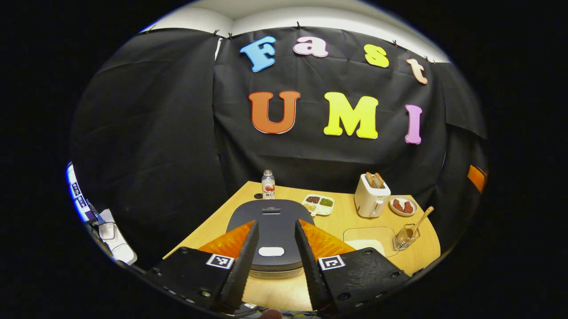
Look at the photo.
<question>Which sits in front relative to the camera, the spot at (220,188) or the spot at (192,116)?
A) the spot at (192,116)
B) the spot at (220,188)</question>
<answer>A</answer>
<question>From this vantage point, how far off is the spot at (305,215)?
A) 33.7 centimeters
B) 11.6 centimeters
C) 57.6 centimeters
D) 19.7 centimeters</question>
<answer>A</answer>
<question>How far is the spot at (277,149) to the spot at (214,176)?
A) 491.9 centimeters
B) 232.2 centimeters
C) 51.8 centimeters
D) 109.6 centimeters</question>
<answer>C</answer>
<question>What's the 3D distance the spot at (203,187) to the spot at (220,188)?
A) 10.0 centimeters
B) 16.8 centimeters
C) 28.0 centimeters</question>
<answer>B</answer>
